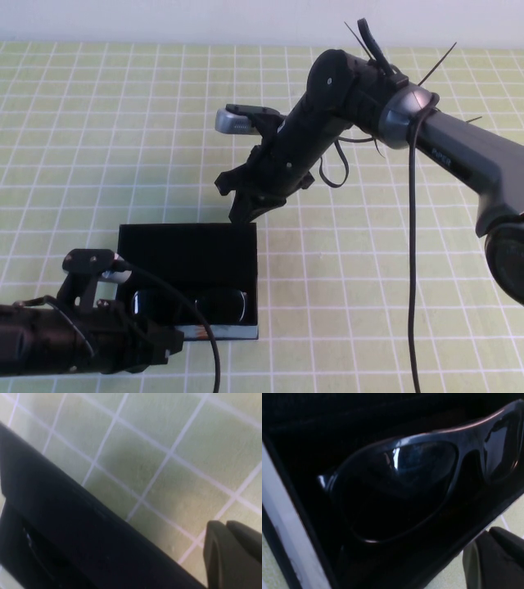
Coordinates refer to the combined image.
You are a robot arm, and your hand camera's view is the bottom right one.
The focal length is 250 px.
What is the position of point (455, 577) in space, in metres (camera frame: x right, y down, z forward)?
(0.030, 0.039, 0.118)

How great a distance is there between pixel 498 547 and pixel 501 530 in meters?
0.017

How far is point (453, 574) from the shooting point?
0.118 meters

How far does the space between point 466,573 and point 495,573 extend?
1.49 inches

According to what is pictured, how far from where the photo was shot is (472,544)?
100 mm

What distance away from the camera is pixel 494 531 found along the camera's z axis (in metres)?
0.105

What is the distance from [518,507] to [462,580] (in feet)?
0.241

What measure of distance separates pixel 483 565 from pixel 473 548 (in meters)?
0.019

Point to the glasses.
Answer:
(397, 487)

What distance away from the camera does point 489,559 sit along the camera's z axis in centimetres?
8.4

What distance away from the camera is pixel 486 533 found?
0.103m

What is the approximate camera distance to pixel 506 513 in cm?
15.5

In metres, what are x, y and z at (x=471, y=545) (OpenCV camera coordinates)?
(0.032, 0.021, 0.101)

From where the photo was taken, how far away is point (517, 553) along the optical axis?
8.7 centimetres

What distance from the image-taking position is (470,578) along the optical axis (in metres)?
0.103
